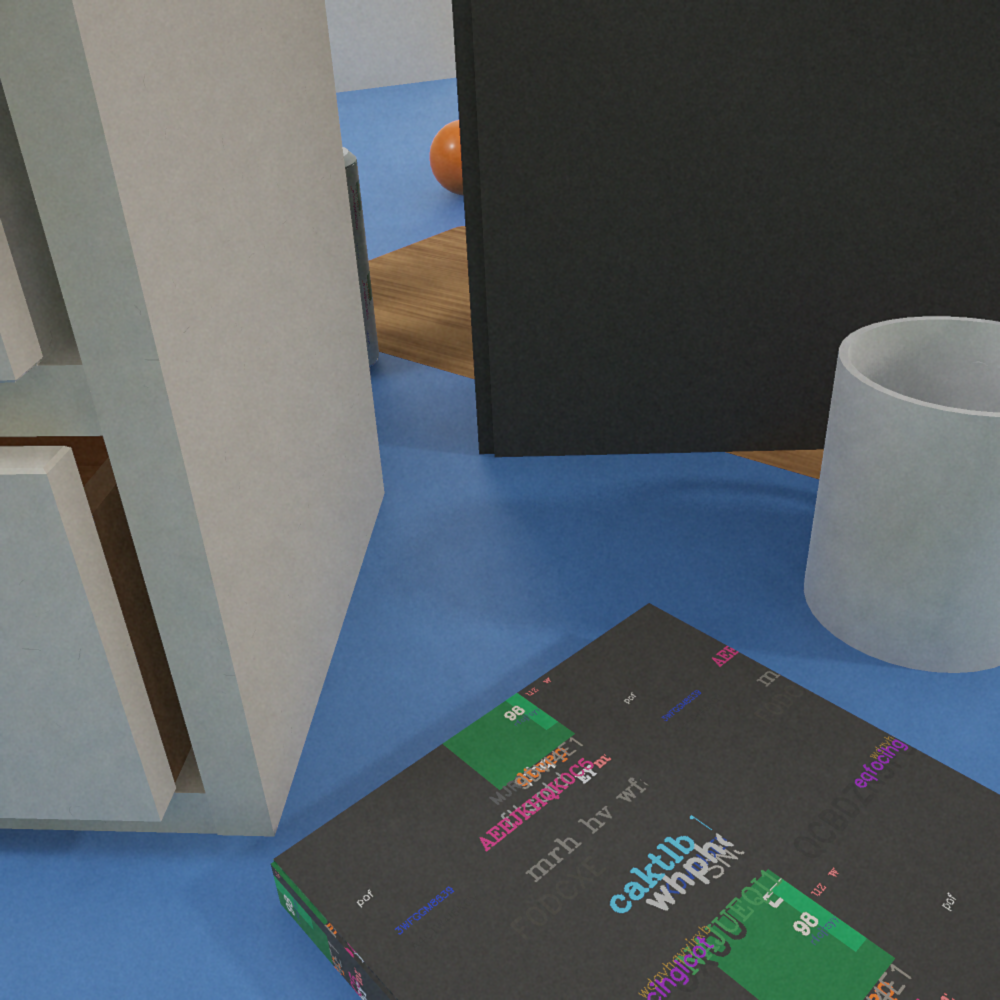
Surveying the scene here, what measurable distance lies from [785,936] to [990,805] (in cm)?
7.4

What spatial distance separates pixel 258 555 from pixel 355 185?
0.311 meters

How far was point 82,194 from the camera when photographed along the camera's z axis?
7.43 inches

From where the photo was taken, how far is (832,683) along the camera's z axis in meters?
0.330

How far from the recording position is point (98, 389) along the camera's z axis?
0.211 meters

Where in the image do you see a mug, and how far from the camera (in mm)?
(912, 496), 305 mm

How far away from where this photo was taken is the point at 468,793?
273 millimetres

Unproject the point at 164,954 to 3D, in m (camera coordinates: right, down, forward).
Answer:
(-0.088, 0.119, 0.253)

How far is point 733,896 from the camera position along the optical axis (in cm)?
24.1

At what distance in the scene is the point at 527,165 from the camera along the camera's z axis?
1.322ft

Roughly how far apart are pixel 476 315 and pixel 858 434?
0.191 m

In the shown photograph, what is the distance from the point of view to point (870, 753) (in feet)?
0.915

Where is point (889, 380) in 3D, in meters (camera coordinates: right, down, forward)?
(0.144, -0.044, 0.359)

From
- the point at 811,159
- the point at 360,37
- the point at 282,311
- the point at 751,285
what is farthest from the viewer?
the point at 360,37

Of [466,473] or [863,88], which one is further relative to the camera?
[466,473]

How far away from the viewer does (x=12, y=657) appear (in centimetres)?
23.8

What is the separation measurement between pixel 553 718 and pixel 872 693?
4.42 inches

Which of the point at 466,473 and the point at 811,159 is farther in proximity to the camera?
the point at 466,473
